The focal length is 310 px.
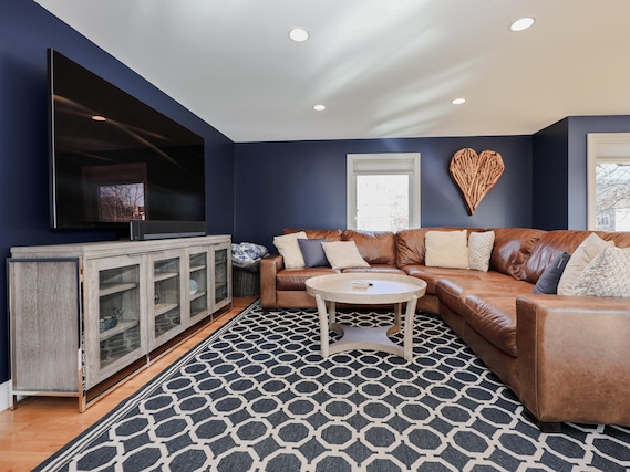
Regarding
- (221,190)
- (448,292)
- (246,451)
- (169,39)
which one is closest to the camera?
(246,451)

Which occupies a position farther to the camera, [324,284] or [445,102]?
[445,102]

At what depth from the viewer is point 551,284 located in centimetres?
199

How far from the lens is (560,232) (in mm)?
2681

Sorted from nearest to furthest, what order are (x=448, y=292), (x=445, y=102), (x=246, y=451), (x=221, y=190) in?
(x=246, y=451)
(x=448, y=292)
(x=445, y=102)
(x=221, y=190)

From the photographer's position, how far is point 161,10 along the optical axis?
5.83ft

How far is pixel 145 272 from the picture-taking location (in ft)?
6.58

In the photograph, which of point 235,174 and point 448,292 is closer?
point 448,292

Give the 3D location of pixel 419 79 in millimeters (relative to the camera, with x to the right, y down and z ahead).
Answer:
(904, -1373, 2709)

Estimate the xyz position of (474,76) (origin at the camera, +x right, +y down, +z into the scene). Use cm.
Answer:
(137, -138, 270)

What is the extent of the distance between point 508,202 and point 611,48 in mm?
2479

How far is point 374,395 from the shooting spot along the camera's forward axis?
1.71 meters

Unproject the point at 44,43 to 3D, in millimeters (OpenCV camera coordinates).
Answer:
(-1615, -1152, 1784)

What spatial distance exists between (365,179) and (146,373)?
12.2 ft

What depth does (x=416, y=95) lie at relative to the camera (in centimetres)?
306

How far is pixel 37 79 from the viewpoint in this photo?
5.71 ft

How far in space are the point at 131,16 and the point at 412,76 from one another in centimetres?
212

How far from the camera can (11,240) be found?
160 centimetres

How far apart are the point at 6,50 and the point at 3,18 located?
0.16m

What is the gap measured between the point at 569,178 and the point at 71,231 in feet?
16.5

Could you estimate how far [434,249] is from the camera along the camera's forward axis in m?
3.76

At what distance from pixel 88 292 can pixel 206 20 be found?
1.72 metres

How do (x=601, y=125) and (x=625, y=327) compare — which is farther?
(x=601, y=125)
